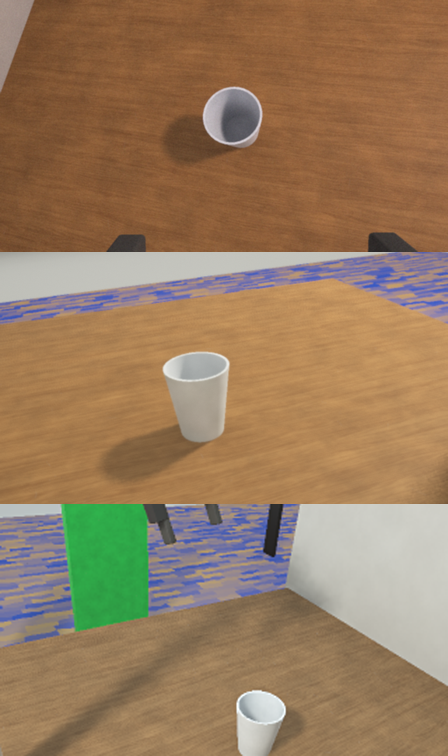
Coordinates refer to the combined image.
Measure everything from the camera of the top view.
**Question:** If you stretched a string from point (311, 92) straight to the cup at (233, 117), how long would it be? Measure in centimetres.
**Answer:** approx. 14.0 cm

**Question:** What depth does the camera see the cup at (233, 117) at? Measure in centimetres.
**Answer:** approx. 50.8 cm

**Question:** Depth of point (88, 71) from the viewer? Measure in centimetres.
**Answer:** approx. 59.8 cm

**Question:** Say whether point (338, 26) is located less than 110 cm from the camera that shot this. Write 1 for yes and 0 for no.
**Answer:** 1

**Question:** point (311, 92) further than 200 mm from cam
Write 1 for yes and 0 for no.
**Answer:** 1

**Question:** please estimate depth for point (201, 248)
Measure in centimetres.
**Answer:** approx. 47.1 cm

